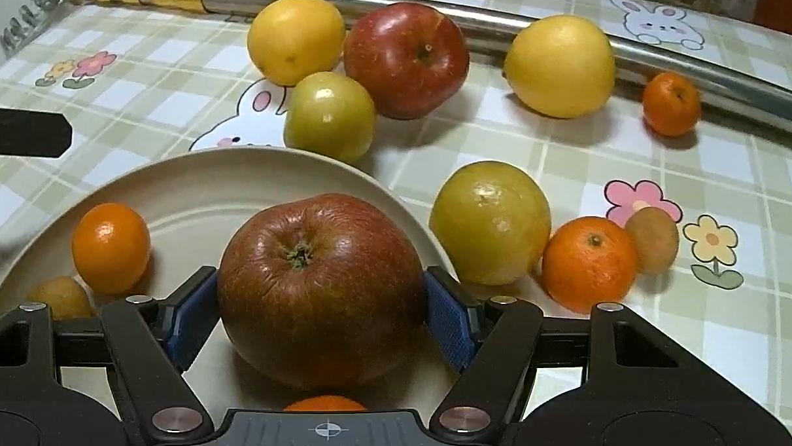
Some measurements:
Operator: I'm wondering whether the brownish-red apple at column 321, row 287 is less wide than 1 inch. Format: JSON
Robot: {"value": false}
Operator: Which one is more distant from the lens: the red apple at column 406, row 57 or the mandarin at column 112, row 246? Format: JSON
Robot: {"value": "red apple"}
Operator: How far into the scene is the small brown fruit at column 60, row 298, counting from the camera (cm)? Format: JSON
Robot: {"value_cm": 15.8}
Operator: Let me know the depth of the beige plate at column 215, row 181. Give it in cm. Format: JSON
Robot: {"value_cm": 22.2}
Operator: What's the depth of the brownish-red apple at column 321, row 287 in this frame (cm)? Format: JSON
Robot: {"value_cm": 11.5}
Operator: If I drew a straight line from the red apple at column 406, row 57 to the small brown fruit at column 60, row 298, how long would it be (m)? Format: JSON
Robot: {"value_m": 0.190}
